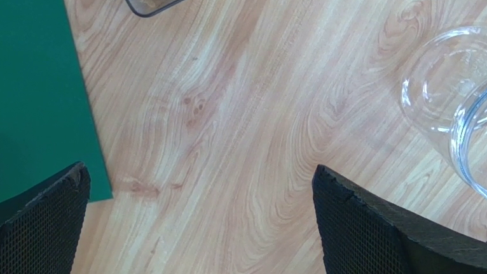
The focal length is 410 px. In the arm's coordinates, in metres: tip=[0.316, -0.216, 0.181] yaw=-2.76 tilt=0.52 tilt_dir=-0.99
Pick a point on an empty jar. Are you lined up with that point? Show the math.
Empty jar: pixel (438, 79)
Spot straight below the gripper: (228, 63)
Error right in the image ≈ 0.154 m
Error up in the image ≈ -0.007 m
Image right, in the arm's axes = (cos(yaw), sin(yaw)) = (cos(-2.76), sin(-2.76)) = (-0.928, -0.372)
Image up, in the arm's axes = (-sin(yaw), cos(yaw)) = (0.372, -0.928)
Move = error right × image right + error up × image up = 0.154 × (-0.928, -0.372) + (-0.007) × (0.372, -0.928) = (-0.146, -0.051) m
New position = tip + move = (0.316, -0.216) + (-0.146, -0.051) = (0.170, -0.267) m
Distance to move = √((-0.146)² + (-0.051)²) = 0.155 m
Lined up (within 0.02 m)? 0.155 ≥ 0.02, so no
